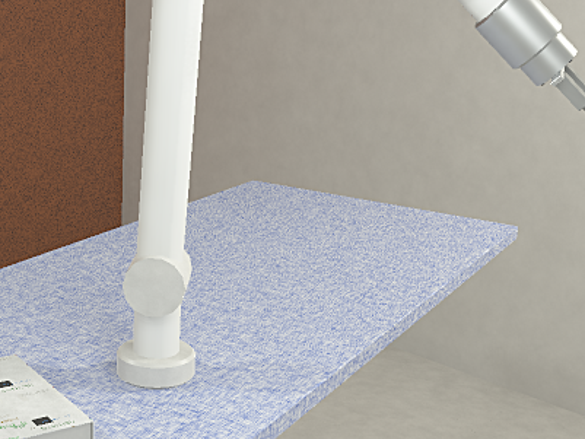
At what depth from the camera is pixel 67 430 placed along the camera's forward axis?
3.593 ft

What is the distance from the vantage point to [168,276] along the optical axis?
48.47 inches

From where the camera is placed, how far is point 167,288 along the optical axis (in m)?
1.24

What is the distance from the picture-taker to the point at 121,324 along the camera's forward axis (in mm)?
1475

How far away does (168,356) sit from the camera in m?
1.28

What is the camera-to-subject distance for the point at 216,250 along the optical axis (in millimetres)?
1878

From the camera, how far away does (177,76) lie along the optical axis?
3.882 ft

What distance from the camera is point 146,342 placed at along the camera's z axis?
1269 millimetres

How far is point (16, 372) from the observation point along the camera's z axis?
1.22 metres

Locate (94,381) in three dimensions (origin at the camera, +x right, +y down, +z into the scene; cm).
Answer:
(-25.6, 20.9, 127.4)
